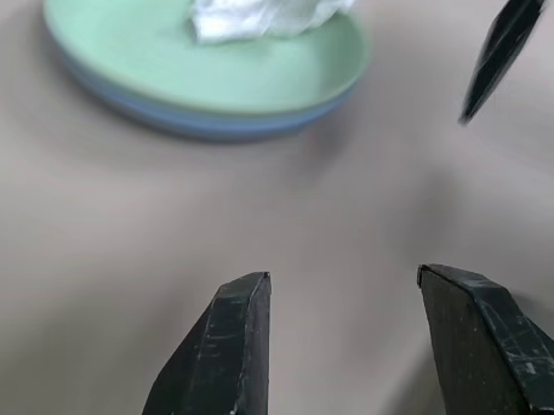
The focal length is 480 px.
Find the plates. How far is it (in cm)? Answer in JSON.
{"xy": [201, 80], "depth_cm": 29.5}
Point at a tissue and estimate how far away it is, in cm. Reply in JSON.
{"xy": [267, 6], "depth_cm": 34.7}
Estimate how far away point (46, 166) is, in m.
0.243
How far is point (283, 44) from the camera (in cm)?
33.4
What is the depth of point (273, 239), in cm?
24.8
